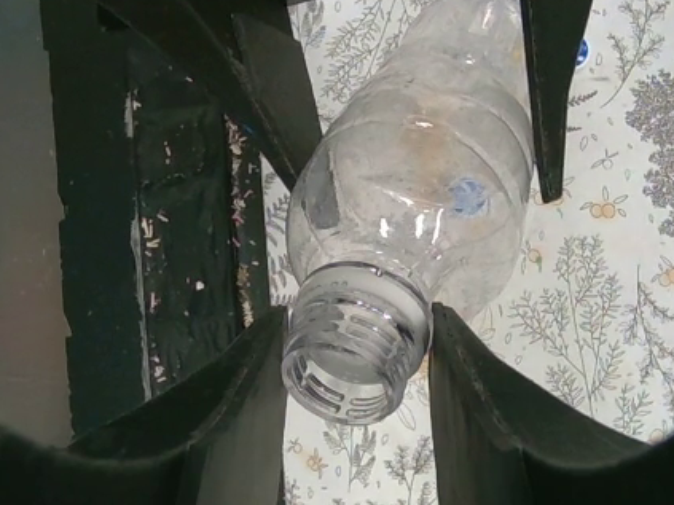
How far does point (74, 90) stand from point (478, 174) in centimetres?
38.3

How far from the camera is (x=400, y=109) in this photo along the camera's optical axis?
0.528ft

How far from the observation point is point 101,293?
43.6 cm

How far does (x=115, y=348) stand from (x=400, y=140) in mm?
338

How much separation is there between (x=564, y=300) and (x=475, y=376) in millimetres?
336

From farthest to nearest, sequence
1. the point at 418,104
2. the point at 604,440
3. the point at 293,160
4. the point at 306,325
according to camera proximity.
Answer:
the point at 293,160 > the point at 418,104 > the point at 306,325 > the point at 604,440

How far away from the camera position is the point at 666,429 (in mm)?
395

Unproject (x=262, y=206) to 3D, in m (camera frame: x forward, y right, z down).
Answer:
(0.438, -0.052, -0.032)

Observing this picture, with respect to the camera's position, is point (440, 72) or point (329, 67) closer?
point (440, 72)

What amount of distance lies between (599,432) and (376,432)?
35.1 cm

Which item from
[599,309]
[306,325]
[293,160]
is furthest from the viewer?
[599,309]

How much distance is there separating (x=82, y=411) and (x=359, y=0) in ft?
1.116

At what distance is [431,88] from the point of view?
170mm

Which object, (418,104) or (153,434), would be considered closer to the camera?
(153,434)

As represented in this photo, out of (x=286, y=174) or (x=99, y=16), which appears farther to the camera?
(x=99, y=16)

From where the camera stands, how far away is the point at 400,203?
0.143 metres

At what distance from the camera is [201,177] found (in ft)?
1.447

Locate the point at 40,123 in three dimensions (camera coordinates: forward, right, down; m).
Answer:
(0.449, -0.210, -0.092)

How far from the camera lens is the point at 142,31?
0.154 meters

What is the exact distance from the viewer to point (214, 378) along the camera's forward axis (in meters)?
0.098

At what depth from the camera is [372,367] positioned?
0.407ft

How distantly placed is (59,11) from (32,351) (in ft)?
0.793

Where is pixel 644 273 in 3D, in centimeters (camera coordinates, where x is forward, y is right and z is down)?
(40.3, 20.3, 1.4)
